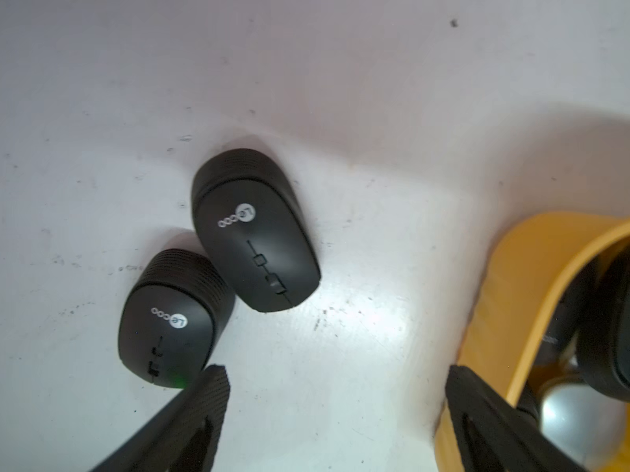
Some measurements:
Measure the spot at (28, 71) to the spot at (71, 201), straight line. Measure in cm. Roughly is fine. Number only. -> 7
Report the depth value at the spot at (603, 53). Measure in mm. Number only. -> 143
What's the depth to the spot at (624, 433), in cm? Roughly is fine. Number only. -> 17
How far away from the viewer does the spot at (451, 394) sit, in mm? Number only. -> 91
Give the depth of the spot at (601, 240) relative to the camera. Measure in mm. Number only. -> 108
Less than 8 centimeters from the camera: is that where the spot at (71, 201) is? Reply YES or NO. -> NO
